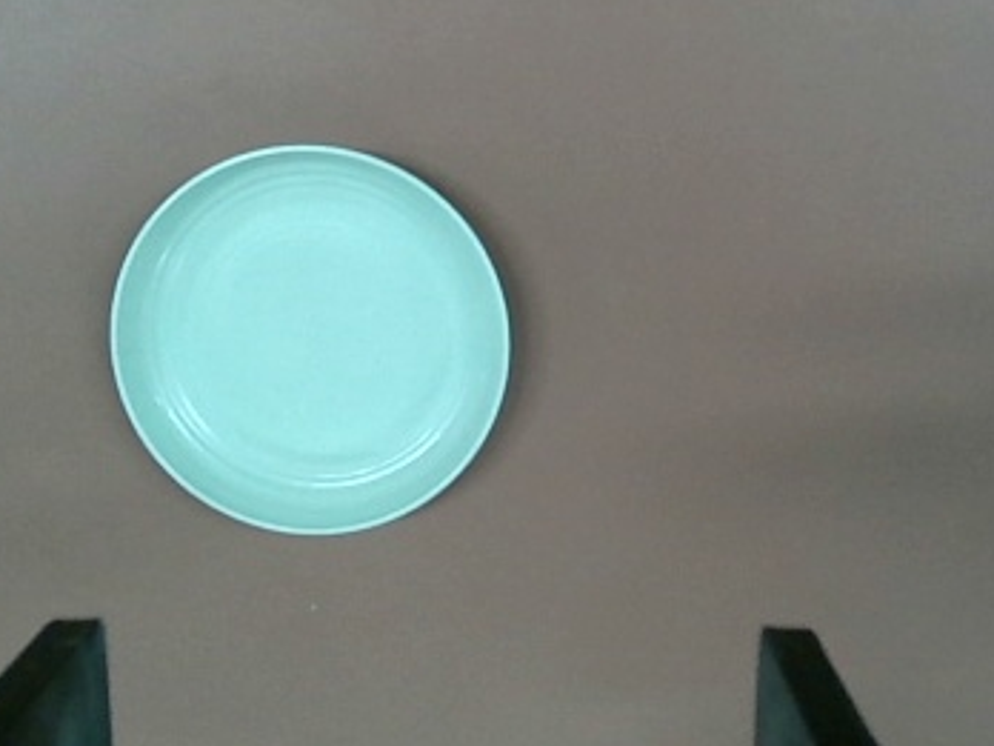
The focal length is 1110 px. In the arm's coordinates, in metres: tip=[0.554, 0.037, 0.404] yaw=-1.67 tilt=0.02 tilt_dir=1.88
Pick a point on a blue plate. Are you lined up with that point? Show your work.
Blue plate: pixel (309, 330)
Where the gripper would land: (501, 268)
Gap right in the picture ≈ -0.099 m
Gap up in the picture ≈ -0.030 m
Picture right, in the arm's axes = (cos(yaw), sin(yaw)) = (cos(-1.67), sin(-1.67)) = (-0.099, -0.995)
Picture up, in the arm's axes = (-sin(yaw), cos(yaw)) = (0.995, -0.099)
Move = gap right × picture right + gap up × picture up = -0.099 × (-0.099, -0.995) + (-0.030) × (0.995, -0.099) = (-0.020, 0.101) m
Goal = tip + move = (0.554, 0.037) + (-0.020, 0.101) = (0.534, 0.138) m
Length of the move = √((-0.020)² + 0.101²) = 0.103 m
Lined up (within 0.02 m)? 0.103 ≥ 0.02, so no
